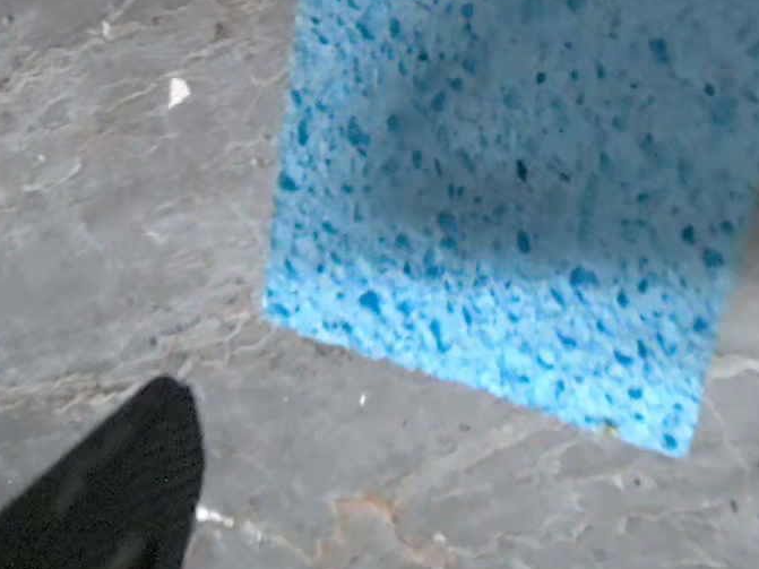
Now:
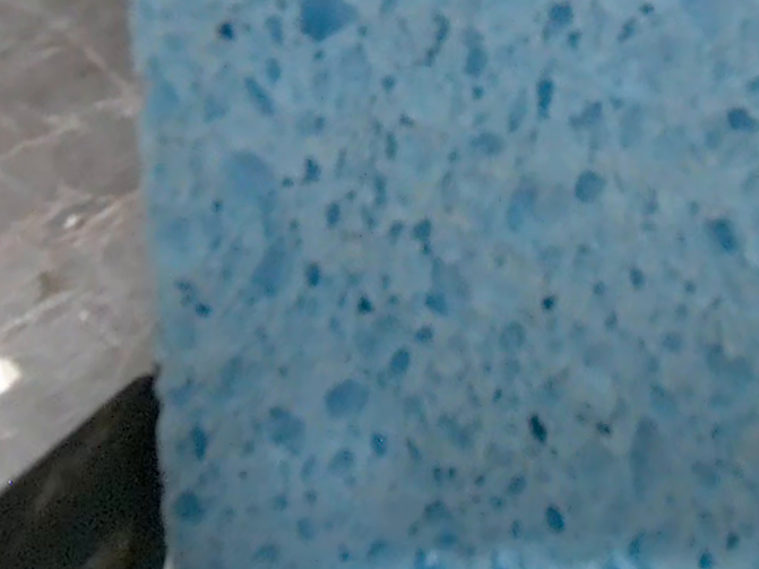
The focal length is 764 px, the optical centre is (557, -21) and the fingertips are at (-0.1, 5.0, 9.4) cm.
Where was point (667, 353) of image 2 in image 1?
[614, 131]
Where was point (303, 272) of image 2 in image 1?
[389, 26]
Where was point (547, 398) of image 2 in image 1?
[530, 148]
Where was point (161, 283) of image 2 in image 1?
[301, 20]
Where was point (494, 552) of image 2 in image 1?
[479, 259]
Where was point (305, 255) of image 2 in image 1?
[392, 14]
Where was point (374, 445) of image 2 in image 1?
[414, 159]
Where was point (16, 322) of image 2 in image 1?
[195, 55]
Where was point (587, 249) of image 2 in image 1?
[570, 44]
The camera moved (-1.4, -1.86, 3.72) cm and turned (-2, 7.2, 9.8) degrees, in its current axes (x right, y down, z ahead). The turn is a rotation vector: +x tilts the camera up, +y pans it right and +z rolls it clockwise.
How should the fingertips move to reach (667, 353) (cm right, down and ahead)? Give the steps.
Same point in image 1: (614, 131)
Lens distortion: small
With the camera's turn undone = (614, 131) rotated by (2, -7.2, -9.8) degrees = (541, 99)
Parallax in y = 99 - 353 = -254 px
Pixels from centre = 99 - (-21) = 120 px
Depth = (focal length · move down - pixels from centre · move ahead) / parallax = (764 · (-1.86) - 120 · 3.72) / (-254) = (-1421.04 - 446.4) / (-254) = -1867.44 / (-254) = 7.4 cm
Right of the camera ≈ 1.1 cm
Down from the camera ≈ 3.4 cm
Offset = (right, down, depth) - fingertips = (1.1, 3.4, 7.4) - (-0.1, 5.0, 9.4) = (1.2, -1.6, -2.0) cm
If I closed now, would that point be between the fingertips? no
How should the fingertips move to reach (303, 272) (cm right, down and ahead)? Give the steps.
Same point in image 1: (389, 26)
Lens distortion: small
With the camera's turn undone = (389, 26) rotated by (2, -7.2, -9.8) degrees = (295, 38)
Parallax in y = 38 - 272 = -234 px
Pixels from centre = 38 - (-21) = 59 px
Depth = (focal length · move down - pixels from centre · move ahead) / parallax = (764 · (-1.86) - 59 · 3.72) / (-234) = (-1421.04 - 219.48) / (-234) = -1640.52 / (-234) = 7.0 cm
Right of the camera ≈ -2.3 cm
Down from the camera ≈ 2.5 cm
Offset = (right, down, depth) - fingertips = (-2.3, 2.5, 7.0) - (-0.1, 5.0, 9.4) = (-2.2, -2.5, -2.4) cm
If I closed now, would that point be between the fingertips? no
